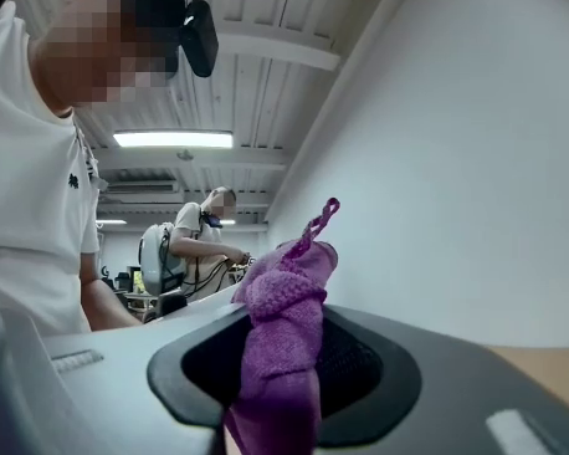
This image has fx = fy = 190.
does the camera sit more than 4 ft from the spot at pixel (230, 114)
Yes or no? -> Yes.
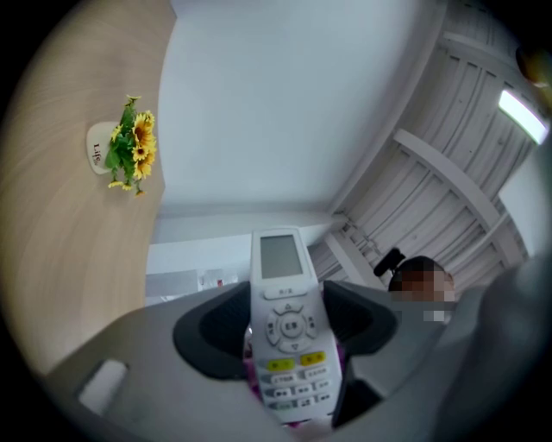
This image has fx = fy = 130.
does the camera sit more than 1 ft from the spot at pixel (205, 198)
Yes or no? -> Yes.
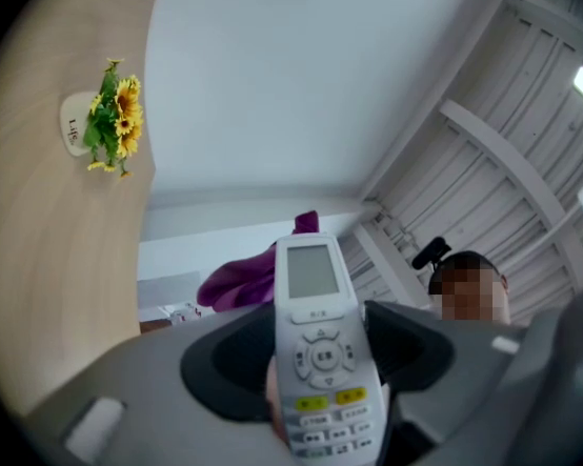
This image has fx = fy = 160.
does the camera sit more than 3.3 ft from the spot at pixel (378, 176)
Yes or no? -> Yes.
